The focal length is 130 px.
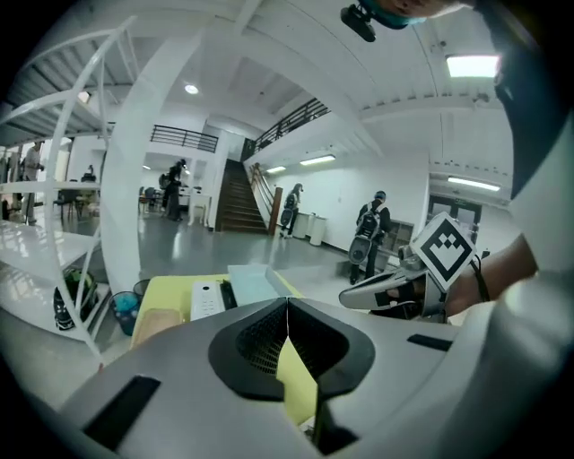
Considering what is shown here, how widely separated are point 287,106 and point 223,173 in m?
4.91

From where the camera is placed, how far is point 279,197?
324.3 cm

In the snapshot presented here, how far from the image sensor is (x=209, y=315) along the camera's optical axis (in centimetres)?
27.9

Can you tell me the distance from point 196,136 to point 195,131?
362 millimetres

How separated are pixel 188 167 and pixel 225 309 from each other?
6485 mm

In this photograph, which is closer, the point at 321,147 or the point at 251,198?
the point at 321,147

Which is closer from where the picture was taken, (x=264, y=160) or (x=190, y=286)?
(x=190, y=286)

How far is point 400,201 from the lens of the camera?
83.85 inches

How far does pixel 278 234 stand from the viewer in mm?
3587

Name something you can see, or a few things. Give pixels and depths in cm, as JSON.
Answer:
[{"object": "pan", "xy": [253, 285], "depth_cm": 44.0}]

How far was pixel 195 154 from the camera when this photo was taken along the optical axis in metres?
4.64

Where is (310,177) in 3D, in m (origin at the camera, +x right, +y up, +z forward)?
(0.776, 1.590, 3.875)

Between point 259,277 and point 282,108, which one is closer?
point 259,277

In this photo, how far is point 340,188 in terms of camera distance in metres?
3.17

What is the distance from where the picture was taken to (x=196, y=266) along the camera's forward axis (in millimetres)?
1350

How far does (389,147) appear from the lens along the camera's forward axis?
7.253 ft

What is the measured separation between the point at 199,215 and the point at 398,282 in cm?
374.9

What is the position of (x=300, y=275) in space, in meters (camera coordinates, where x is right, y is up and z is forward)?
(0.210, -0.647, 1.828)
